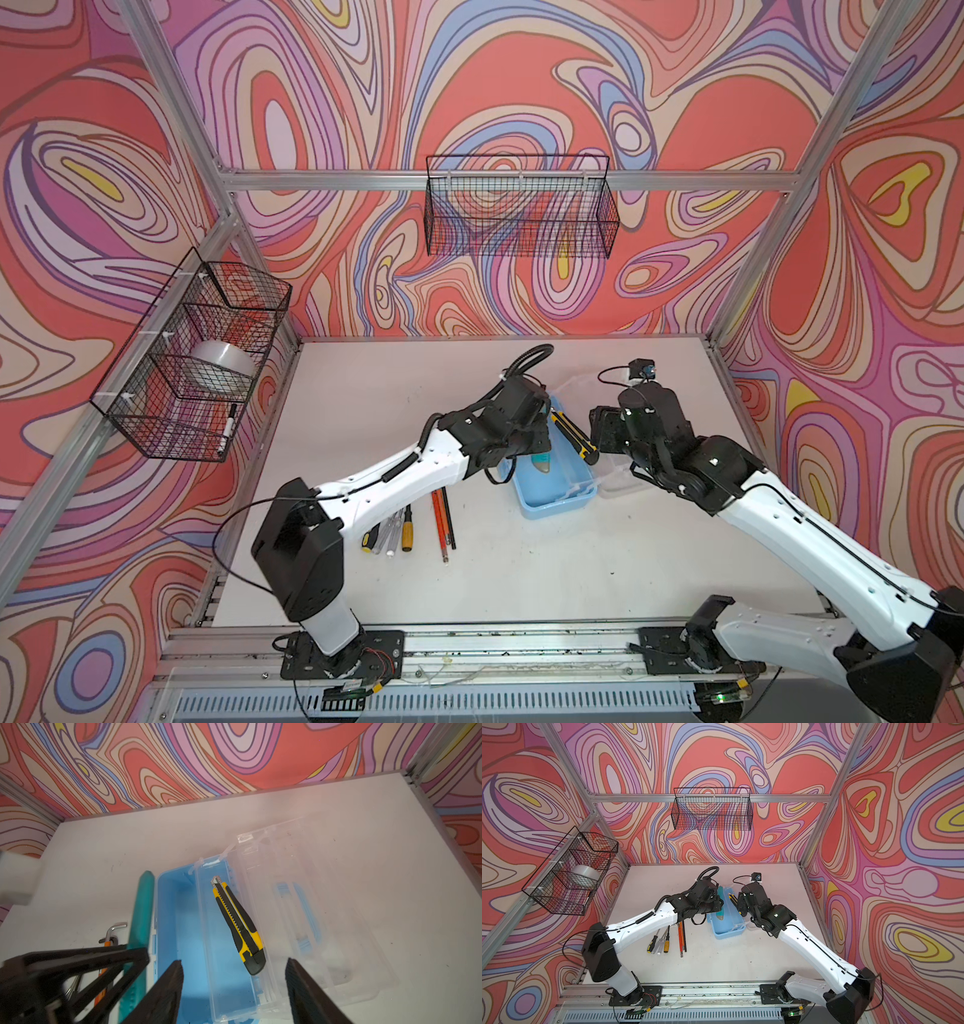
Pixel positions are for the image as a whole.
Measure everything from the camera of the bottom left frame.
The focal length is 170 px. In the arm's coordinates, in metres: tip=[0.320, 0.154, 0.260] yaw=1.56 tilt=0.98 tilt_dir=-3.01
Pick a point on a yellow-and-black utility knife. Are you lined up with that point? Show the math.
Yellow-and-black utility knife: at (238, 926)
Spot straight below the gripper: (252, 970)
Error right in the picture ≈ -0.019 m
Error up in the picture ≈ 0.057 m
Picture right, in the arm's axes = (cos(yaw), sin(yaw)) = (cos(1.56), sin(1.56)) = (0.011, 1.000)
Picture up, in the arm's axes = (-sin(yaw), cos(yaw)) = (-1.000, 0.011)
Move = error right × picture right + error up × picture up = -0.019 × (0.011, 1.000) + 0.057 × (-1.000, 0.011) = (-0.057, -0.018) m
New position = tip + move = (0.320, 0.154) + (-0.057, -0.018) = (0.263, 0.136) m
Distance to move = √((-0.057)² + (-0.018)²) = 0.060 m
Lined up (within 0.02 m)? 0.060 ≥ 0.02, so no
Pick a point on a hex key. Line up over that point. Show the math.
Hex key: at (108, 935)
Spot straight below the gripper: (252, 970)
Error right in the picture ≈ -0.329 m
Error up in the picture ≈ 0.067 m
Picture right, in the arm's axes = (cos(yaw), sin(yaw)) = (cos(1.56), sin(1.56)) = (0.011, 1.000)
Picture up, in the arm's axes = (-sin(yaw), cos(yaw)) = (-1.000, 0.011)
Move = error right × picture right + error up × picture up = -0.329 × (0.011, 1.000) + 0.067 × (-1.000, 0.011) = (-0.071, -0.328) m
New position = tip + move = (0.320, 0.154) + (-0.071, -0.328) = (0.249, -0.174) m
Distance to move = √((-0.071)² + (-0.328)²) = 0.336 m
Lined up before the move (within 0.02 m)? 0.336 ≥ 0.02, so no
